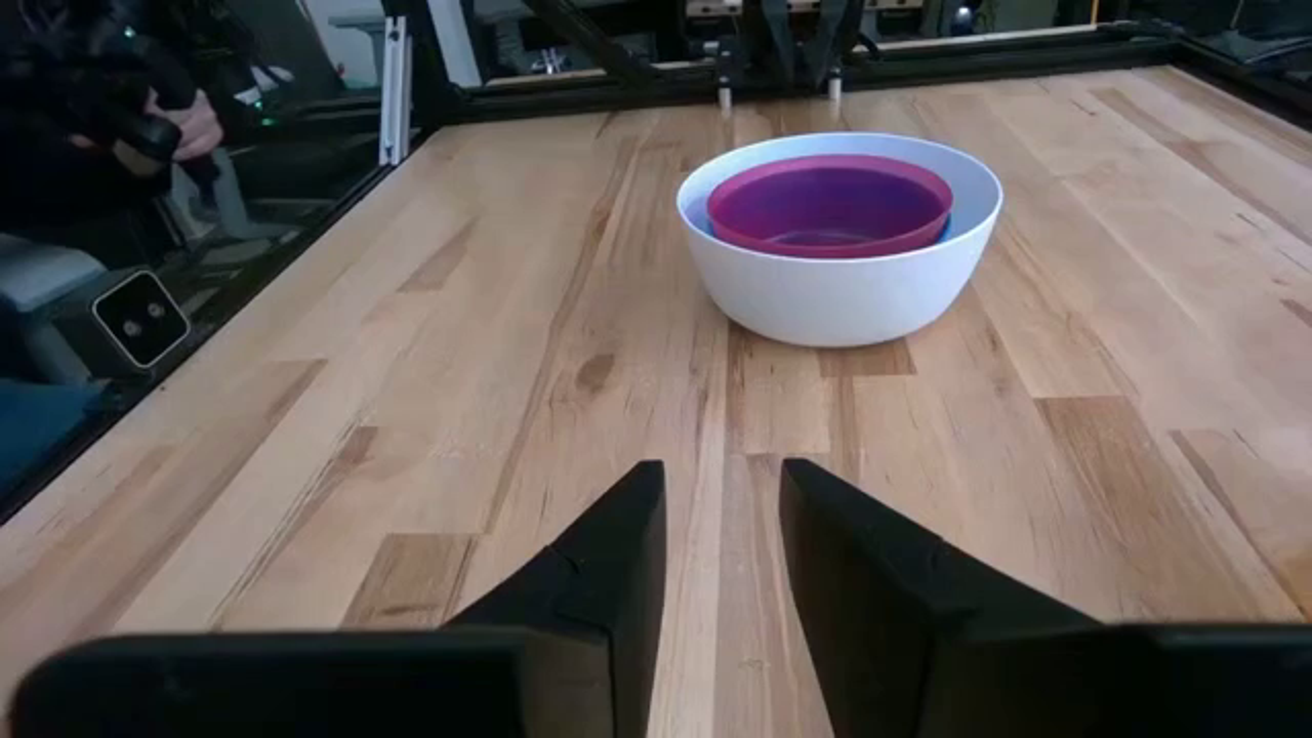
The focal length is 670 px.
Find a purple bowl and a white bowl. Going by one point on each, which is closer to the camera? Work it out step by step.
Purple bowl: at (827, 206), depth ≈ 38.4 cm
White bowl: at (808, 300), depth ≈ 29.8 cm
Compare the depths: 29.8 < 38.4
Answer: white bowl
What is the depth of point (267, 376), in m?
0.37
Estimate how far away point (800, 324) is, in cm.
31.3
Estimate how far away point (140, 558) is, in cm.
26.8
